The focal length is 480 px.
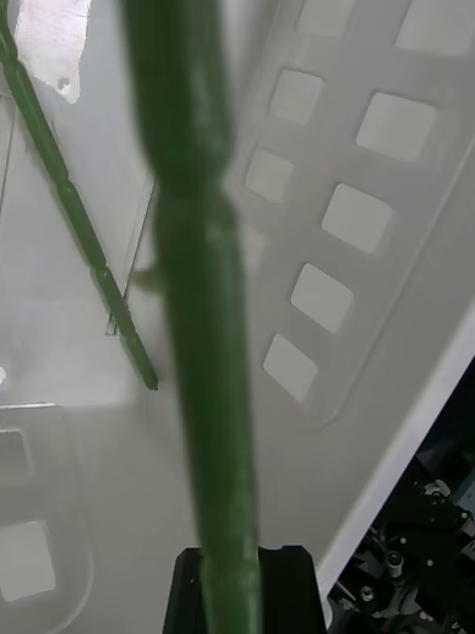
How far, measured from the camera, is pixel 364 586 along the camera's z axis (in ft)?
1.432

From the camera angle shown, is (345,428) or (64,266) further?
(64,266)

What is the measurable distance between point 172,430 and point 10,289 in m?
0.084

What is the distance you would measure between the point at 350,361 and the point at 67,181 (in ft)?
0.323

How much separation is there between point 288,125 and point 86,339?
0.338 ft

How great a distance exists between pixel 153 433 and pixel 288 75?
0.141 m

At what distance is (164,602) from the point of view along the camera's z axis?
0.455ft

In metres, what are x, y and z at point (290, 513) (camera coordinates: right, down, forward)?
(0.017, 0.062, 0.151)

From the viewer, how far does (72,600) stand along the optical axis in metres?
0.130

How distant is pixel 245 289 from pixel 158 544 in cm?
8.7

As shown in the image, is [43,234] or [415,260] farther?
[43,234]

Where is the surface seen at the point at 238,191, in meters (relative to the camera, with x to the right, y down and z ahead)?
(0.000, -0.041, 0.159)

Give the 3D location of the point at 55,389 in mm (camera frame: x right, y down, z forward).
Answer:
(-69, 28, 182)

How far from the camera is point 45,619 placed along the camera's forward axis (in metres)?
0.123

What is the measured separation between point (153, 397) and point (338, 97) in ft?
0.440

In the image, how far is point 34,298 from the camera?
16.0cm

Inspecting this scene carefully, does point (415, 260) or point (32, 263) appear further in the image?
point (32, 263)

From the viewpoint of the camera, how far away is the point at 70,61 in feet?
0.432

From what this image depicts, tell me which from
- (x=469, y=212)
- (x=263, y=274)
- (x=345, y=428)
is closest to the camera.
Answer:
(x=469, y=212)

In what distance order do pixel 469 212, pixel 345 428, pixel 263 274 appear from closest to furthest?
pixel 469 212 < pixel 345 428 < pixel 263 274

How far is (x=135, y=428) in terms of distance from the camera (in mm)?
195

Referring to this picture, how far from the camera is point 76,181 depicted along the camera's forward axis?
0.485 ft

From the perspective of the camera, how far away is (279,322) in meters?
0.154
